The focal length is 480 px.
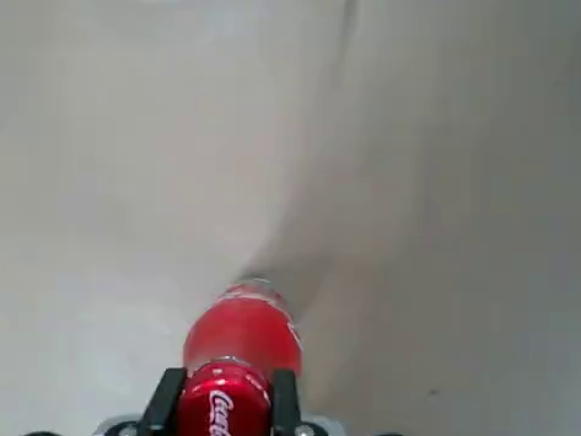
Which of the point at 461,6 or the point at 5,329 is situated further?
the point at 461,6

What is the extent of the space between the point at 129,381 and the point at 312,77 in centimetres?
25.0

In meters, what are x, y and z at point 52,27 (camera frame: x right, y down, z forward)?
(-0.173, -0.138, 0.339)

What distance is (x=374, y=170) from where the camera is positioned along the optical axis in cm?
33.7

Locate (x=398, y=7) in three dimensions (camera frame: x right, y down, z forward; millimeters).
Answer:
(75, -147, 346)

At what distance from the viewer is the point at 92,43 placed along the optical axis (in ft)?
1.112

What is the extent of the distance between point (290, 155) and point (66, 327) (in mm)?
200

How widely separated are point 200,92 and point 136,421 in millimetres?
268

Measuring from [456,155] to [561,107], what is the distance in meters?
0.079

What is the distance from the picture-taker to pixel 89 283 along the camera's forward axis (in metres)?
0.327

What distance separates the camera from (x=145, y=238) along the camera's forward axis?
330mm

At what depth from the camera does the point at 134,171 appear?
1.094ft

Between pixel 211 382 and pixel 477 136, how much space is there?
0.283m

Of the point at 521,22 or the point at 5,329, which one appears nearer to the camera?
the point at 5,329

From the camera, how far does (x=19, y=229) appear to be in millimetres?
329

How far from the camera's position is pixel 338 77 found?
13.43 inches

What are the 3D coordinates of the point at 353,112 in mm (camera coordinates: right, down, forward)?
(43, -73, 340)

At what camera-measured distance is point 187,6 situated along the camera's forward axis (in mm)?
342

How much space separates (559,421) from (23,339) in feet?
1.237

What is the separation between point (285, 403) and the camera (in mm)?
122
